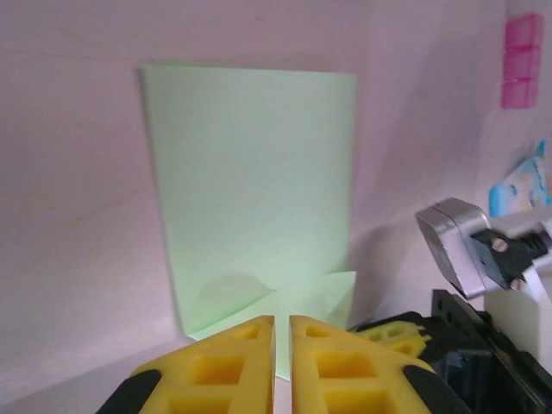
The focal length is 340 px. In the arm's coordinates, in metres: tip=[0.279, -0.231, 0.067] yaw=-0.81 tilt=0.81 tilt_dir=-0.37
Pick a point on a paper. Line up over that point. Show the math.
Paper: at (252, 144)
Going straight down, the gripper lands at: (188, 284)
Gap right in the picture ≈ 0.032 m
Gap up in the picture ≈ 0.054 m
Picture right, in the arm's axes = (cos(yaw), sin(yaw)) = (cos(-0.81), sin(-0.81)) = (0.689, -0.724)
Picture up, in the arm's axes = (-sin(yaw), cos(yaw)) = (0.724, 0.689)
Move = gap right · picture right + gap up · picture up = 0.032 · (0.689, -0.724) + 0.054 · (0.724, 0.689) = (0.061, 0.014) m
Goal = tip + move = (0.279, -0.231) + (0.061, 0.014) = (0.340, -0.217) m
Length of the move = √(0.061² + 0.014²) = 0.063 m
Lined up to begin with (within 0.02 m)? 0.063 ≥ 0.02, so no
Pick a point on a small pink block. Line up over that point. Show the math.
Small pink block: at (520, 94)
Going straight down, the gripper lands at: (188, 284)
Gap right in the picture ≈ 0.360 m
Gap up in the picture ≈ 0.109 m
Picture right, in the arm's axes = (cos(yaw), sin(yaw)) = (cos(-0.81), sin(-0.81)) = (0.689, -0.724)
Picture up, in the arm's axes = (-sin(yaw), cos(yaw)) = (0.724, 0.689)
Move = gap right · picture right + gap up · picture up = 0.360 · (0.689, -0.724) + 0.109 · (0.724, 0.689) = (0.327, -0.186) m
Goal = tip + move = (0.279, -0.231) + (0.327, -0.186) = (0.606, -0.417) m
Length of the move = √(0.327² + (-0.186)²) = 0.376 m
Lined up to begin with (within 0.02 m)? 0.376 ≥ 0.02, so no
